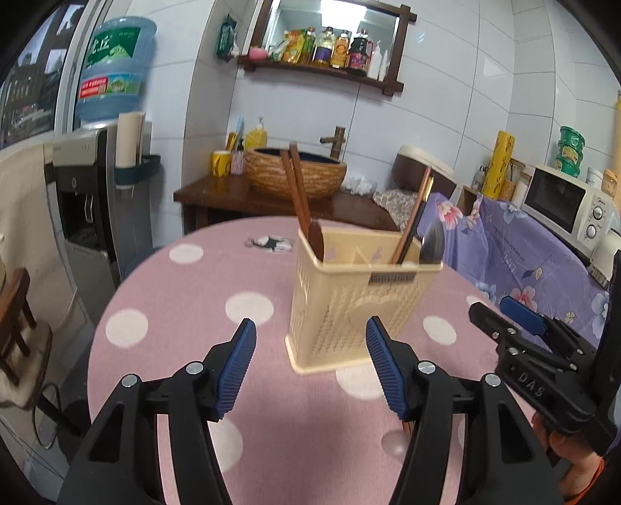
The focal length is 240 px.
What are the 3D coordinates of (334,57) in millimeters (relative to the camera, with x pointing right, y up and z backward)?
(100, 876, -746)

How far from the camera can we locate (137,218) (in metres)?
0.721

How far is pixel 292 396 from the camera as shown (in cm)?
23.1

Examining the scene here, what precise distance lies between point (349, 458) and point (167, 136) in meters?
0.977

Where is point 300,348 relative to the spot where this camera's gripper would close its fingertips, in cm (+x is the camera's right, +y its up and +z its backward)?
(-1.1, -5.8, -11.0)

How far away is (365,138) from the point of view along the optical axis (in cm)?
100.9

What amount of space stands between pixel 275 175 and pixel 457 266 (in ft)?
2.214

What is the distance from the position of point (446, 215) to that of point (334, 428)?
29.44 inches

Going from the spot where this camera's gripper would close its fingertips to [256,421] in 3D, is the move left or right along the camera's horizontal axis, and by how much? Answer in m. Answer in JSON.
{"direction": "left", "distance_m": 0.055}

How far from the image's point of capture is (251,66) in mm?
807

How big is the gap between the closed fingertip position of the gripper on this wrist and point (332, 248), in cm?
13.0

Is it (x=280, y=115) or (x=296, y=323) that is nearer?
(x=296, y=323)

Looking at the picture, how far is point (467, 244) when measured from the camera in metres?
0.719

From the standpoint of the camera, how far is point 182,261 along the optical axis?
39.6 centimetres

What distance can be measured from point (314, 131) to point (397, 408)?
1147mm

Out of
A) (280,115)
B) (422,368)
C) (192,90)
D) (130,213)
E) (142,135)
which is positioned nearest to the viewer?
(422,368)

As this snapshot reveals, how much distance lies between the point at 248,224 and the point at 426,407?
0.567 m

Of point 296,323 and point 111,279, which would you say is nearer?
point 296,323

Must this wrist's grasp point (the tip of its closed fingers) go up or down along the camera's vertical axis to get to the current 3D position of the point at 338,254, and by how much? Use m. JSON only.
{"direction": "up", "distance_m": 0.042}

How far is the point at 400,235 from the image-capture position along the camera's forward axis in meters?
0.270

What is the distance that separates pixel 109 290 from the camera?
0.655 meters

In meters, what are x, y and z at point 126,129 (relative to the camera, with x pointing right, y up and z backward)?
(-0.526, 0.373, -0.444)

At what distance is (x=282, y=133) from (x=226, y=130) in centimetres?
27.8

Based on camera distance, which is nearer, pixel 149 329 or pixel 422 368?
pixel 422 368

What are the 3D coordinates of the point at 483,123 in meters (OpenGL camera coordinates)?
(0.944, 0.752, -0.881)

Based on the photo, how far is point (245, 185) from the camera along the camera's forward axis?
86.3cm

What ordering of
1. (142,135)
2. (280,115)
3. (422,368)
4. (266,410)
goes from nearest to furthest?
(422,368), (266,410), (142,135), (280,115)
